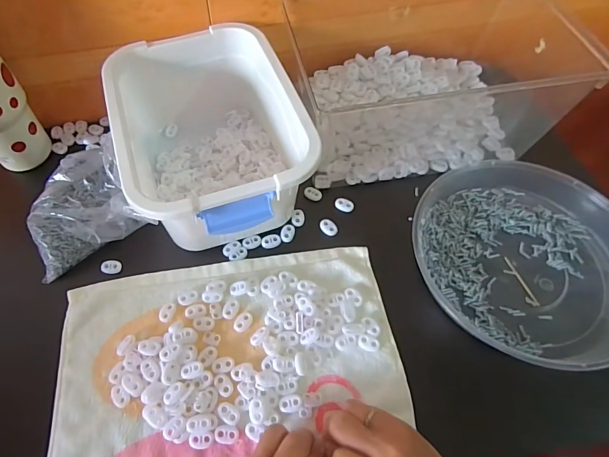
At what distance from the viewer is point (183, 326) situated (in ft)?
1.237

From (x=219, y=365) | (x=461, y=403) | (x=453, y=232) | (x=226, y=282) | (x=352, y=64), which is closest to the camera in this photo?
(x=219, y=365)

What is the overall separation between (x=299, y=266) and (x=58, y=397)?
27.7cm

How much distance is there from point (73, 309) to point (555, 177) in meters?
0.571

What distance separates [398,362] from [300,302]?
0.110 meters

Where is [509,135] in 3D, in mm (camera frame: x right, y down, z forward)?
(273, -125, 556)

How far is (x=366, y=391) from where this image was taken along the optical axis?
371mm

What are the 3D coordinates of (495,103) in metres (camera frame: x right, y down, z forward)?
(0.260, -0.172, 0.568)

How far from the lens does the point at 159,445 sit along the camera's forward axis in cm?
33.1

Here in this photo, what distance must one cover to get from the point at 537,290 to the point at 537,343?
6.1 centimetres

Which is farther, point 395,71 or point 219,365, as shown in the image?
point 395,71

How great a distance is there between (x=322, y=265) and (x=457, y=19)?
0.401m

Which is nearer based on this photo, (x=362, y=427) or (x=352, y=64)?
(x=362, y=427)

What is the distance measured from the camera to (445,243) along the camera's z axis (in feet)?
1.500

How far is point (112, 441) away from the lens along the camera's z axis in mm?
330

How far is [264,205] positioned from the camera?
14.95 inches

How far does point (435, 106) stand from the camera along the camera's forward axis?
53.1cm

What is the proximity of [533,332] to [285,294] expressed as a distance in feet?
0.830

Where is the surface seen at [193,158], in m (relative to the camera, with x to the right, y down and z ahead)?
(-0.149, -0.092, 0.493)

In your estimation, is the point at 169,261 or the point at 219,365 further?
the point at 169,261

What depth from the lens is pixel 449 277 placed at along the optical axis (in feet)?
1.436

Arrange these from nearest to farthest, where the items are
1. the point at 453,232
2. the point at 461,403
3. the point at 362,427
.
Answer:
the point at 362,427 → the point at 453,232 → the point at 461,403

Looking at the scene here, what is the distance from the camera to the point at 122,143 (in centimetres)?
36.2
